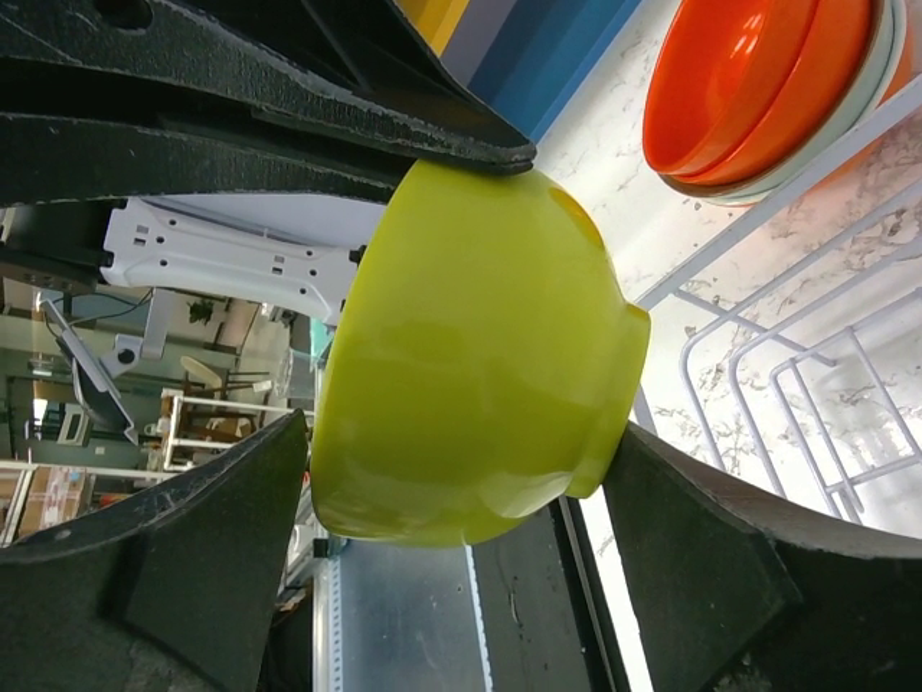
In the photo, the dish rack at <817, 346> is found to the right of the gripper.
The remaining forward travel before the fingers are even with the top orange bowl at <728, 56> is 22.1 centimeters.
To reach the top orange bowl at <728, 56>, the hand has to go right.
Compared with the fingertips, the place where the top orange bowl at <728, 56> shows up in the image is higher.
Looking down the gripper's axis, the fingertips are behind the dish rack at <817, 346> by 10.2 centimeters.
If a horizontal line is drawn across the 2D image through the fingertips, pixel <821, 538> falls below it.
